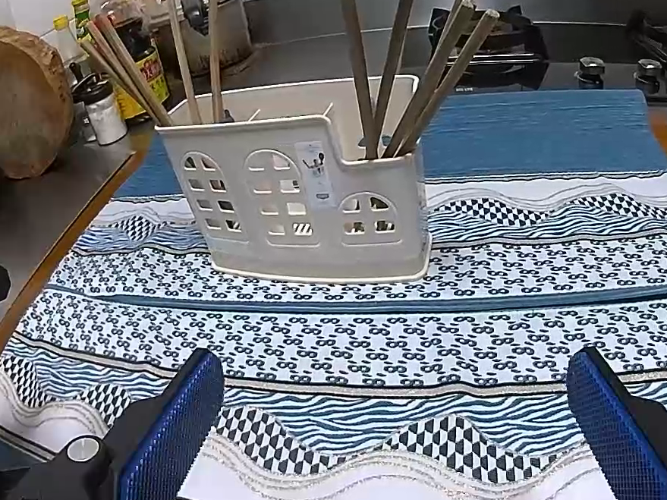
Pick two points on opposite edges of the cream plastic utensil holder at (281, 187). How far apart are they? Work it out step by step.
Actual size ≈ 15.6 cm
Edges: (283, 85), (301, 280)
Size in the image = √((301 − 283)² + (280 − 85)²) = 196 px
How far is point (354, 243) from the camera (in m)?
0.346
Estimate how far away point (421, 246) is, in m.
0.353
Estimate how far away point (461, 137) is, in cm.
51.8
